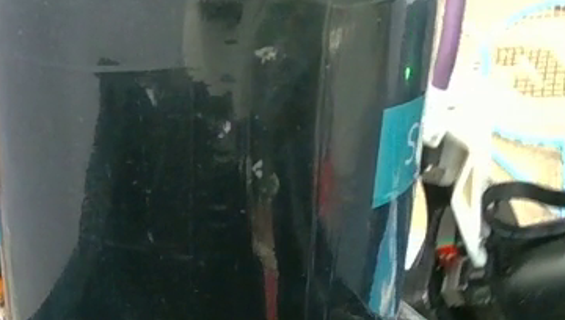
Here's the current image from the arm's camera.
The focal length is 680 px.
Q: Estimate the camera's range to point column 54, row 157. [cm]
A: 8.3 cm
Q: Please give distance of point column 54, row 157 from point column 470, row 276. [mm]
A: 210 mm
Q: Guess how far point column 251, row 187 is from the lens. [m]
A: 0.080 m
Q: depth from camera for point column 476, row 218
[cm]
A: 27.1 cm
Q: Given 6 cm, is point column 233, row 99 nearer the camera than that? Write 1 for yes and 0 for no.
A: 0
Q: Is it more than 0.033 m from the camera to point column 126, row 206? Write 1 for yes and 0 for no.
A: 1
